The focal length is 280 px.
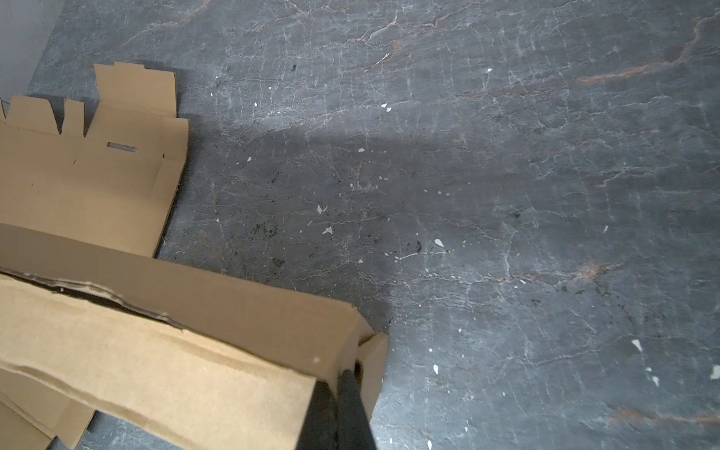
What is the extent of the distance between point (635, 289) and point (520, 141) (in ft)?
0.47

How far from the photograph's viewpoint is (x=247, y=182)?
1.077 feet

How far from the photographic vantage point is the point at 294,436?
0.342 feet

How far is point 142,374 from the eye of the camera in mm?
122

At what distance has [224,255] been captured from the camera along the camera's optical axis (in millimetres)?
315

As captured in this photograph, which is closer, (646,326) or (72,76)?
(646,326)

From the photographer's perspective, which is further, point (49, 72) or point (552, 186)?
point (49, 72)

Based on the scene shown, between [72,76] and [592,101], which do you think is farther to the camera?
[72,76]

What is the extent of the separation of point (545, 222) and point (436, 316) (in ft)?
0.41

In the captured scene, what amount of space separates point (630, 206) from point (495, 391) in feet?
0.60

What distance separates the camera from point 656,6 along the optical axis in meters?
0.29

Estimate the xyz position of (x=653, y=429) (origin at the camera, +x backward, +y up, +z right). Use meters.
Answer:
(-0.228, -0.139, 0.213)

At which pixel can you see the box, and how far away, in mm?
(148,352), 120 mm

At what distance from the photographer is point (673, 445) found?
0.23m

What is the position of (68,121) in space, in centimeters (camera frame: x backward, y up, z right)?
(-40.2, 15.1, -45.1)

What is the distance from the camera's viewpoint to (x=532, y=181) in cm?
27.5

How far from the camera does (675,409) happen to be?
22.8 centimetres

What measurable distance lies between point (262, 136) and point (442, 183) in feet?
0.71
